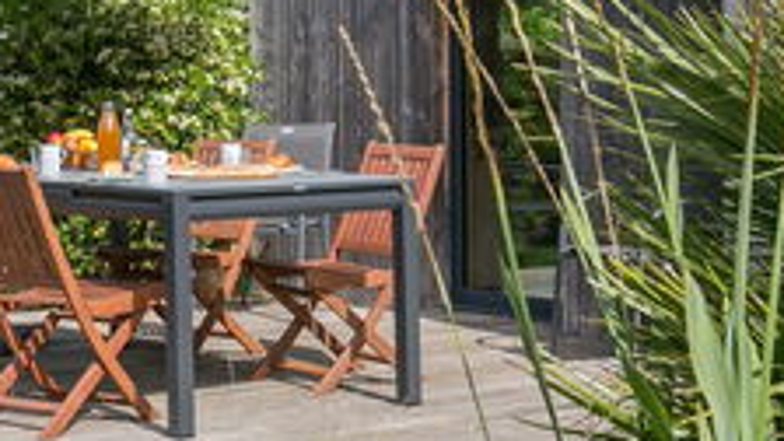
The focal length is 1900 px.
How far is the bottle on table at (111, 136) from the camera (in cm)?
739.8
